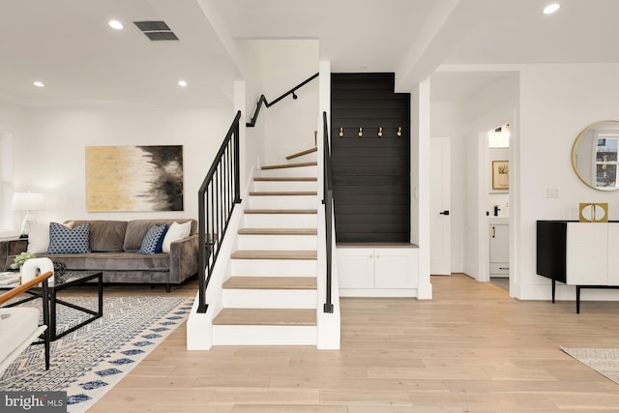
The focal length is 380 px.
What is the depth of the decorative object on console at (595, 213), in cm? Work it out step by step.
Edges: (578, 212), (608, 212)
Physical size ≈ 32.5 cm
Apparent size = 608 - 578 = 30 px
Distance = focal length · physical size / apparent size = 380 · 32.5 / 30 = 411.7 cm
